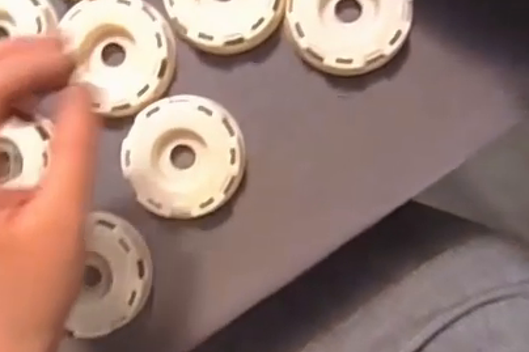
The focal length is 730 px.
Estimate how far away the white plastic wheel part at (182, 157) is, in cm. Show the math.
Edges: (120, 157), (246, 157)
Actual size ≈ 7.0 cm
Apparent size = 246 - 120 = 126 px
Depth = focal length * actual size / apparent size = 730 * 7.0 / 126 = 40.6 cm
